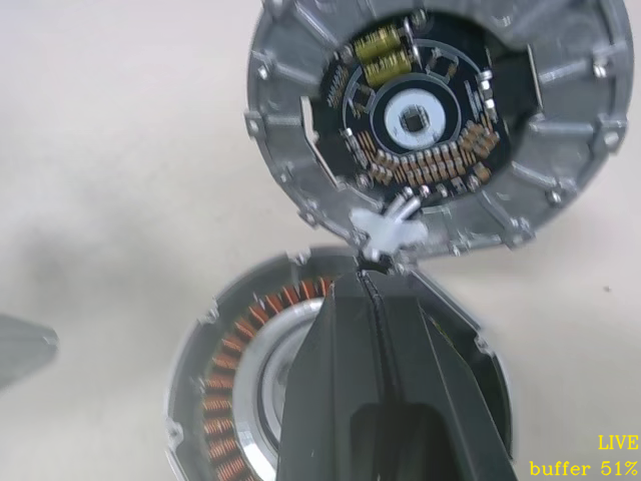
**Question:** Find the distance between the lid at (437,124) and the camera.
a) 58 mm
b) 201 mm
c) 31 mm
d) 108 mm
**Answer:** d)

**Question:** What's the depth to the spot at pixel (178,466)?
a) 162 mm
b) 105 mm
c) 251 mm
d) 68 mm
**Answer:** b)

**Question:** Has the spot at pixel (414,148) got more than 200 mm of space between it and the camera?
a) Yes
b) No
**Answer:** b)

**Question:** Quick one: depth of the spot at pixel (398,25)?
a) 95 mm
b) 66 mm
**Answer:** a)

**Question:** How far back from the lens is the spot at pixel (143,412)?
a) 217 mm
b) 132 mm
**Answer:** b)

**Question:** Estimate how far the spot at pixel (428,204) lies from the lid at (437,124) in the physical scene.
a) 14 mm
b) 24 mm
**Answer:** b)

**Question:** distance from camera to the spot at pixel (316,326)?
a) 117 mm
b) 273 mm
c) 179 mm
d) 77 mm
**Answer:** d)

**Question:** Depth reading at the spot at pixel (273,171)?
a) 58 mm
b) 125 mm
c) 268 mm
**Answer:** b)

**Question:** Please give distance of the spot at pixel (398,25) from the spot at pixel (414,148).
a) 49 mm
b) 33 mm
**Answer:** b)

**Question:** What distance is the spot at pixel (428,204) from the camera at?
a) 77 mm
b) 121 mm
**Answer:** b)

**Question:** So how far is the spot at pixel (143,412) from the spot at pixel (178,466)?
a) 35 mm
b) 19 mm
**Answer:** a)

